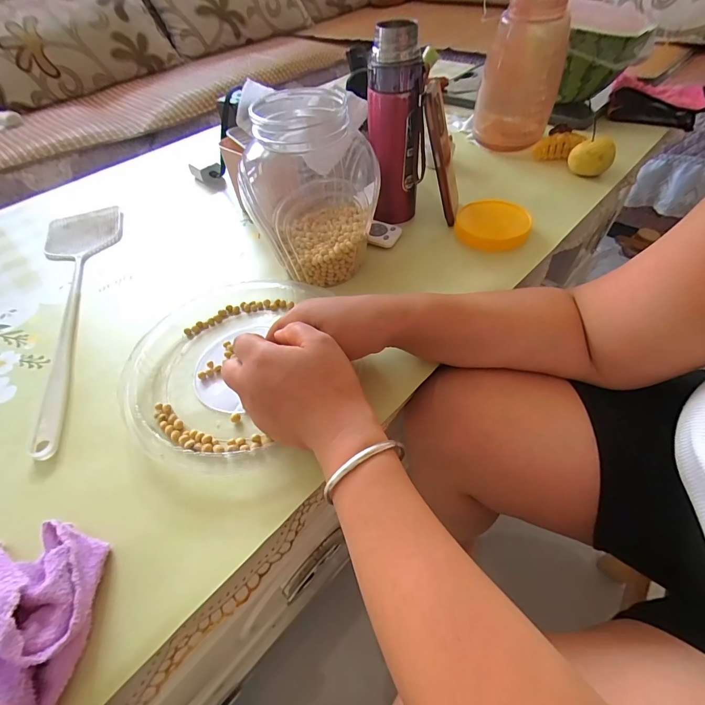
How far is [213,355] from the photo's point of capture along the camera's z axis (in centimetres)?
39.4

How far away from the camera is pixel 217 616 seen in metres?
0.284

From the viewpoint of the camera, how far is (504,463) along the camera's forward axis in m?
0.328

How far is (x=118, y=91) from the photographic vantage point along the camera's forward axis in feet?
4.127

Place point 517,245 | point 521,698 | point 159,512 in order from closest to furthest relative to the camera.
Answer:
point 521,698 < point 159,512 < point 517,245

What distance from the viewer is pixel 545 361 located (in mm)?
342

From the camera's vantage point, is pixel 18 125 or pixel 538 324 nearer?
pixel 538 324

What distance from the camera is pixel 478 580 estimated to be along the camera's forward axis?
0.204 m

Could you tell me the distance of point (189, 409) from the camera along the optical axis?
35.0 centimetres

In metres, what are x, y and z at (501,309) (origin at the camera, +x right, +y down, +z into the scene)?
(0.135, -0.039, 0.331)

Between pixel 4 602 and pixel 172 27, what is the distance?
1912mm

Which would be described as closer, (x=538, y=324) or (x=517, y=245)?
(x=538, y=324)

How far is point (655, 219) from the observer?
113.7cm

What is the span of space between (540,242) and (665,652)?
16.40 inches

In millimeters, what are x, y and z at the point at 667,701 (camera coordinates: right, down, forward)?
(194, 215, 226)

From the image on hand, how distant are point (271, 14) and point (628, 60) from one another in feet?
4.823

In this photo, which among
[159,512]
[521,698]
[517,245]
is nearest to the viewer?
[521,698]

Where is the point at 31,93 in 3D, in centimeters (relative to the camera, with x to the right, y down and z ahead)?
(-101.0, -81.4, 115.1)

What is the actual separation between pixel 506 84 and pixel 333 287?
516 mm

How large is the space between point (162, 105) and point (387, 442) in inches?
53.92

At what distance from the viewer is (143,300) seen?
1.504 feet

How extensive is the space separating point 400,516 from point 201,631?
19.3 cm

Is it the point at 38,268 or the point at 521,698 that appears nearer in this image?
the point at 521,698
